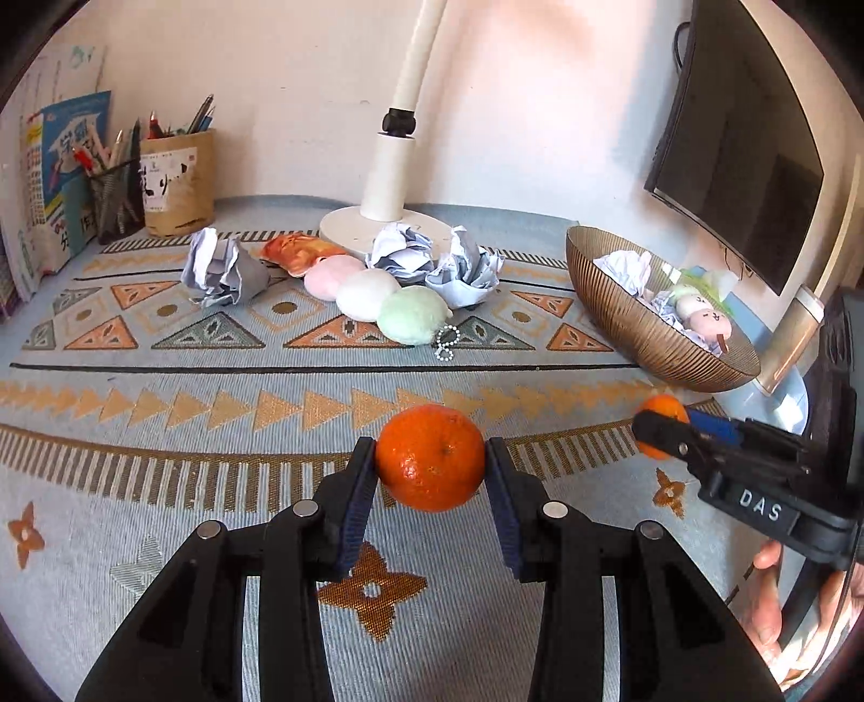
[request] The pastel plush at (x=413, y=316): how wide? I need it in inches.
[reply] 1.6 in
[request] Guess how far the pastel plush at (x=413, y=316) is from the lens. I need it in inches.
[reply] 8.2 in
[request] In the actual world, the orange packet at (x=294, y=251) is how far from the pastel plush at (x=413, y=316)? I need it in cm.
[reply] 11.9 cm
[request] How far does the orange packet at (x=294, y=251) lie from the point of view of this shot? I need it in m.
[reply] 0.241 m
